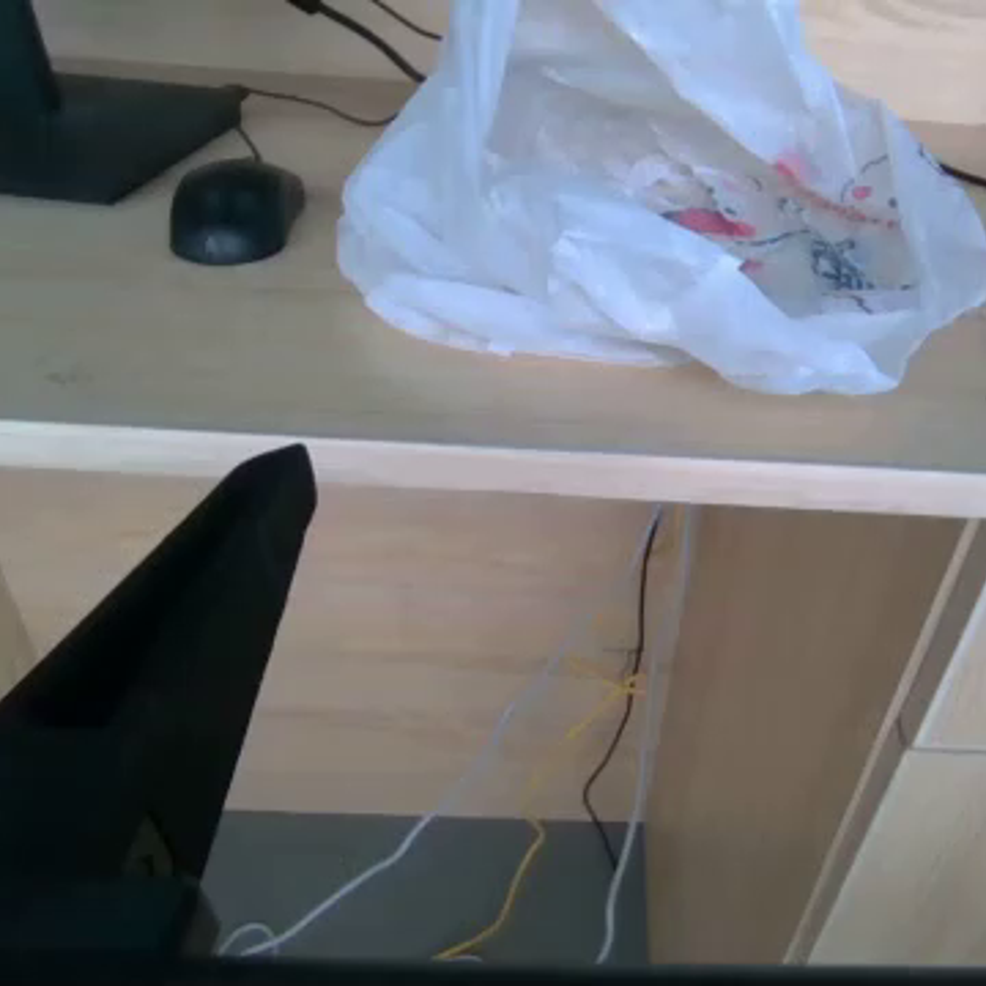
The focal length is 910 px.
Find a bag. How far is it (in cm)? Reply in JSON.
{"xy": [757, 220], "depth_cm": 49.7}
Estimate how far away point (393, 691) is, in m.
1.112
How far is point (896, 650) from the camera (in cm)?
41.8
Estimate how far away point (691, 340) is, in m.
0.315
